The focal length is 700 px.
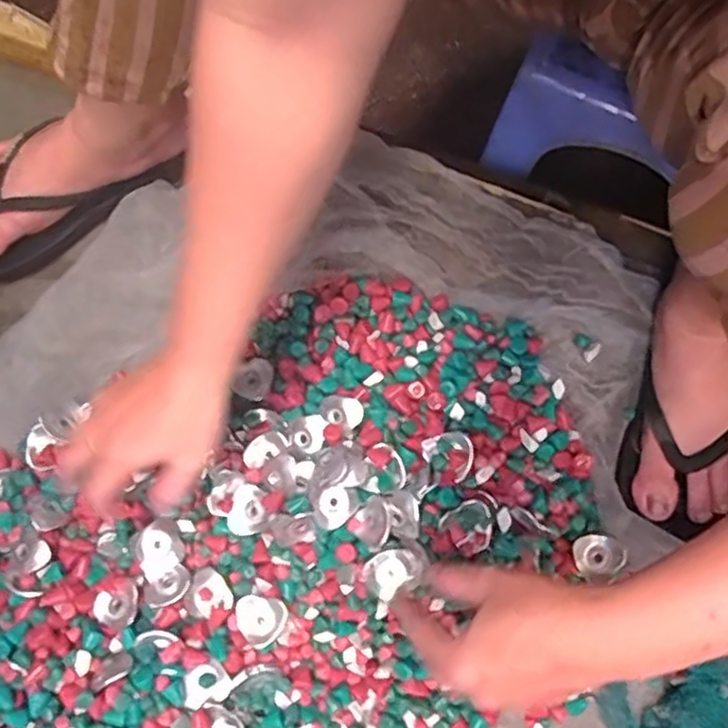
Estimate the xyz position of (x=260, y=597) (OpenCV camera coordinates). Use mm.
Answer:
(-75, 168, 508)

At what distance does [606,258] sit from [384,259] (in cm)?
17.7

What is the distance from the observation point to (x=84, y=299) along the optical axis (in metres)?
0.540

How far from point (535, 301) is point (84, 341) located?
35.4cm

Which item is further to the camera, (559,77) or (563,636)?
(559,77)

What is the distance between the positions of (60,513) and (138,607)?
98 millimetres

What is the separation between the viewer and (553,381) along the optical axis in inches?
21.45

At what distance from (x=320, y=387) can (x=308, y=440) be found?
4.5 centimetres

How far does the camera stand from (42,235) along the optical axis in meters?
0.596

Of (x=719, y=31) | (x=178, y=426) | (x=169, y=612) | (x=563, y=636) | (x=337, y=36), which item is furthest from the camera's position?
(x=169, y=612)

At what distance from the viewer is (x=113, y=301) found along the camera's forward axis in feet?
1.772

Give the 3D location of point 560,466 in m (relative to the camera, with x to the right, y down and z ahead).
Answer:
(0.147, 0.077, 0.527)

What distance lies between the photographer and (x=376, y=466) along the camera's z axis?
0.502 metres

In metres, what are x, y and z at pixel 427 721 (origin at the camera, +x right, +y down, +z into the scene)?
(0.046, 0.257, 0.504)

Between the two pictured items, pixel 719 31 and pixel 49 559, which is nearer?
pixel 719 31

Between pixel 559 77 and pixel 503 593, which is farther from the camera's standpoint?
pixel 559 77

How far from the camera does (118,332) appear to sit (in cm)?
54.8

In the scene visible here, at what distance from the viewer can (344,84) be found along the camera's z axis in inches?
13.15

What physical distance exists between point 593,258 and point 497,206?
3.39 inches

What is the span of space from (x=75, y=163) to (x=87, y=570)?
0.316m

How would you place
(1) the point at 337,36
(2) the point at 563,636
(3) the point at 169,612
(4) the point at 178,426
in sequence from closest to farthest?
(1) the point at 337,36 → (2) the point at 563,636 → (4) the point at 178,426 → (3) the point at 169,612

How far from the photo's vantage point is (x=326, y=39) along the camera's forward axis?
0.310 metres

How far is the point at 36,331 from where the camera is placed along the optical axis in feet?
1.772
